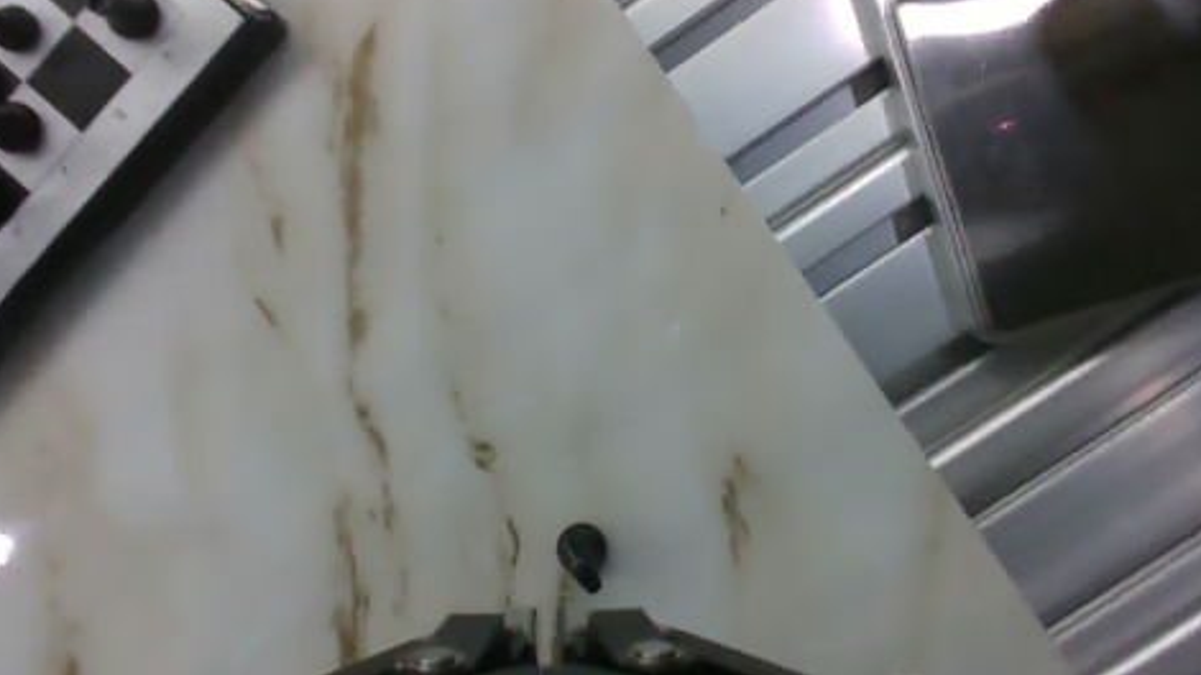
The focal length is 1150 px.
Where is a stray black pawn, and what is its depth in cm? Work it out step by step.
Position in the image: (578, 550)
Opposite edges: (582, 522), (582, 589)
Size in the image = 589 - 522 = 67 px
Physical size ≈ 1.9 cm
Distance = focal length · physical size / size in the image = 1150 · 1.9 / 67 = 32.6 cm
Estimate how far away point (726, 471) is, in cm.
33.8
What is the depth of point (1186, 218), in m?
0.318
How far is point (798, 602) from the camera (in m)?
0.338
